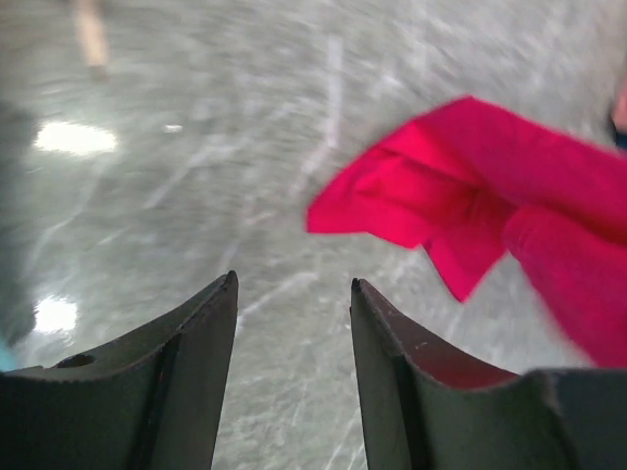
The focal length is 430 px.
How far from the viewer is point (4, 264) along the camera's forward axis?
0.30 m

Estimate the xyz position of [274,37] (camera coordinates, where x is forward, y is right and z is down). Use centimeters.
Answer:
(36.6, -3.4, -17.1)

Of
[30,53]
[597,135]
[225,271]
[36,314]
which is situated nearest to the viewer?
[30,53]

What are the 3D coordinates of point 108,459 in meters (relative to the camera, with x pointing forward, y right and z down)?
(0.062, -0.031, 0.034)

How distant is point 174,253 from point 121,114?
0.384 feet

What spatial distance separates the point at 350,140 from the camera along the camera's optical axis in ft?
1.35

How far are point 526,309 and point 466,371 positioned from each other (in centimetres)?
56.3

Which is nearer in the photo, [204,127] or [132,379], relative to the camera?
[132,379]

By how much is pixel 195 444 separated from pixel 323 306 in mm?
331

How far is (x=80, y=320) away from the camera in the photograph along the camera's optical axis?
0.33 meters

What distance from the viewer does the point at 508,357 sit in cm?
56.3

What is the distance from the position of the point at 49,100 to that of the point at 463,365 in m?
0.34

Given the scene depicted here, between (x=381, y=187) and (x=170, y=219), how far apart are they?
206 millimetres

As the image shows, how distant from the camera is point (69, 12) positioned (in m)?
0.30

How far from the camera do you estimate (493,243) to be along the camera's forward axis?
0.47m

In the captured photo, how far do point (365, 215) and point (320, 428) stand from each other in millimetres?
230

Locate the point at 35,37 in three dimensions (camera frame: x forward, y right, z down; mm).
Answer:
(293, -194, -138)

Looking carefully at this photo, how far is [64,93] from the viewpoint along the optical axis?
12.01 inches

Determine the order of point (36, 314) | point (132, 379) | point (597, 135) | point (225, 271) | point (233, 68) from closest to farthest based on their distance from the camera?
1. point (132, 379)
2. point (36, 314)
3. point (233, 68)
4. point (225, 271)
5. point (597, 135)

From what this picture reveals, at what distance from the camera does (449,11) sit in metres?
0.44

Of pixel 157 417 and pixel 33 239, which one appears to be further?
pixel 33 239

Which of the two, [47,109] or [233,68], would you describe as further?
[233,68]

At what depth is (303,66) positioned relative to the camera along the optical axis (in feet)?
1.25
